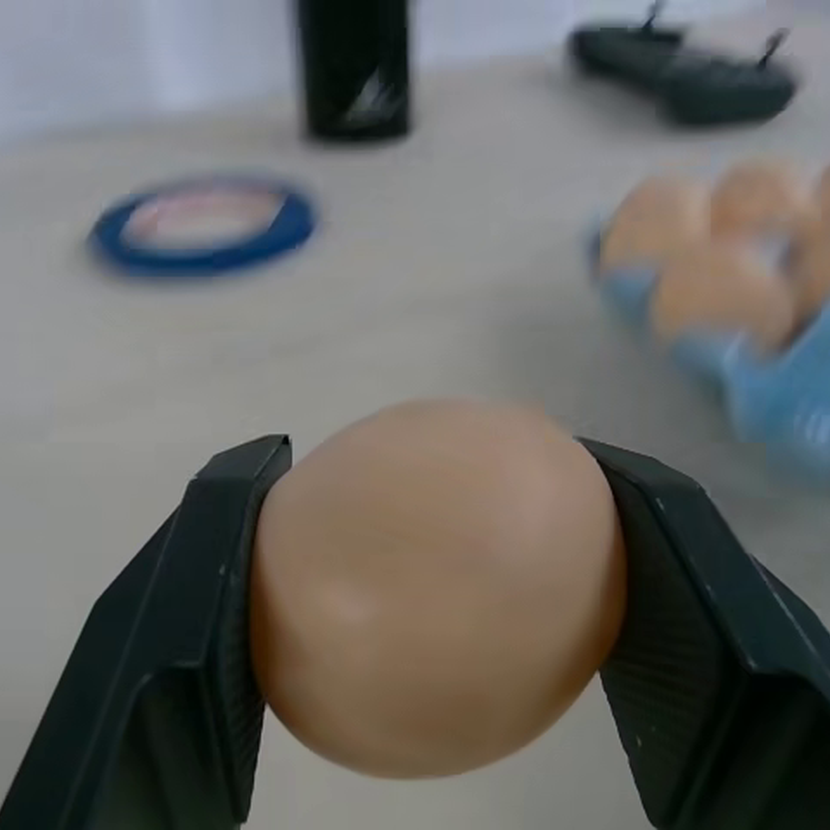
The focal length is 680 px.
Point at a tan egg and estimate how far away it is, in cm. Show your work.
Location: (438, 566)
Opposite edges: (251, 589), (625, 589)
Apparent size = 625 - 251 = 374 px
Real size ≈ 4.0 cm
Depth = focal length × real size / apparent size = 680 × 4.0 / 374 = 7.3 cm
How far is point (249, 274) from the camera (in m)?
0.322
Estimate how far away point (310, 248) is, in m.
0.339
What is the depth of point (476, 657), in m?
0.066
